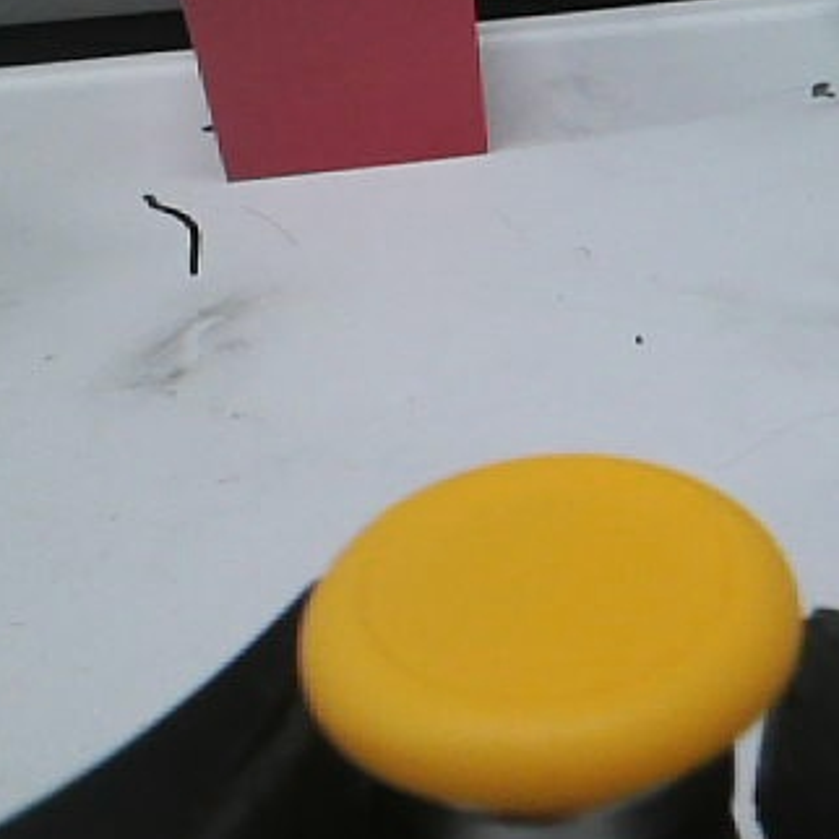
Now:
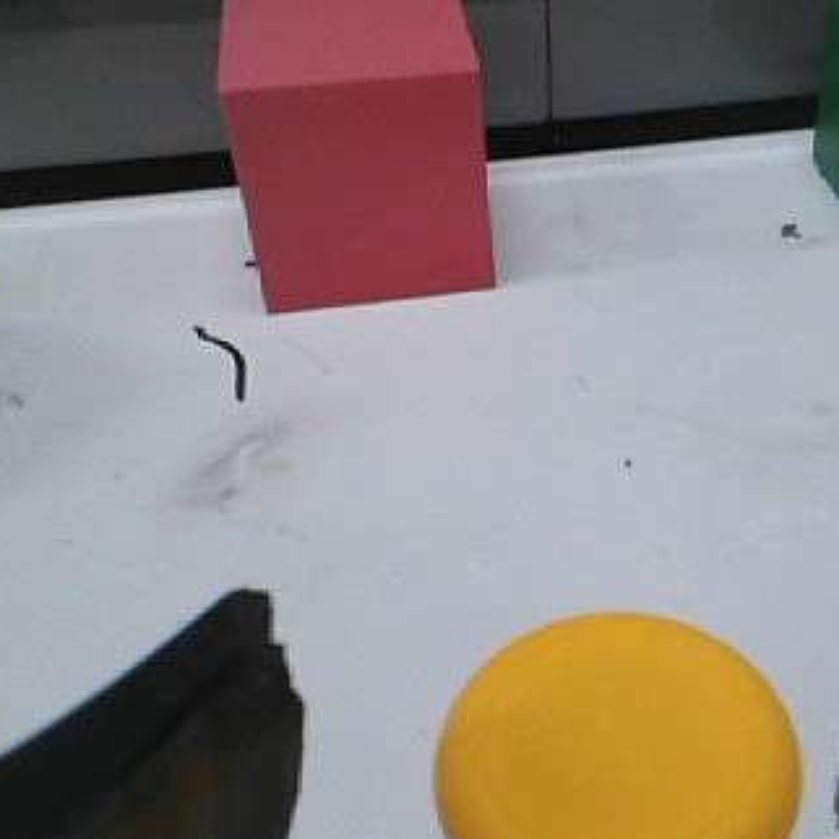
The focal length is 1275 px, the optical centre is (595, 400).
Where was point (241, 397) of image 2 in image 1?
[194, 270]
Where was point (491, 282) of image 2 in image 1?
[481, 147]
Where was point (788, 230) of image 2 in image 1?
[819, 89]
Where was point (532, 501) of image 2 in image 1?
[528, 382]
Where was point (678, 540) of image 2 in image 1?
[698, 424]
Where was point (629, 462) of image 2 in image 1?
[640, 339]
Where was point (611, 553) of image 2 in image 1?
[619, 439]
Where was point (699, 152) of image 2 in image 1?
[717, 10]
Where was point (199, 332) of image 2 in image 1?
[148, 200]
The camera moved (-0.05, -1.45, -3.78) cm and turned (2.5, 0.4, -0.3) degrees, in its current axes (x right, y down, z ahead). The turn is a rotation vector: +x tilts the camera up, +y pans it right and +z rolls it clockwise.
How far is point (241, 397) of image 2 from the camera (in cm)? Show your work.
Match in image 1: (194, 270)
Lens distortion: small
Without the rotation = (194, 270) rotated by (-2.5, -0.4, 0.3) degrees = (186, 324)
Shift in y = 324 − 397 = -73 px
Pixels from centre = 324 − 400 = -76 px
Depth = (focal length × move down − pixels from centre × move ahead) ÷ shift = (1275 × (-1.45) − (-76) × (-3.78)) ÷ (-73) = (-1848.75 − 287.28) ÷ (-73) = -2136.03 ÷ (-73) = 29.3 cm
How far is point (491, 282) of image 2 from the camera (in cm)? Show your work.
Match in image 1: (481, 147)
Lens distortion: small
Without the rotation = (481, 147) rotated by (-2.5, -0.4, 0.3) degrees = (474, 204)
Shift in y = 204 − 282 = -78 px
Pixels from centre = 204 − 400 = -196 px
Depth = (focal length × move down − pixels from centre × move ahead) ÷ shift = (1275 × (-1.45) − (-196) × (-3.78)) ÷ (-78) = (-1848.75 − 740.88) ÷ (-78) = -2589.63 ÷ (-78) = 33.2 cm
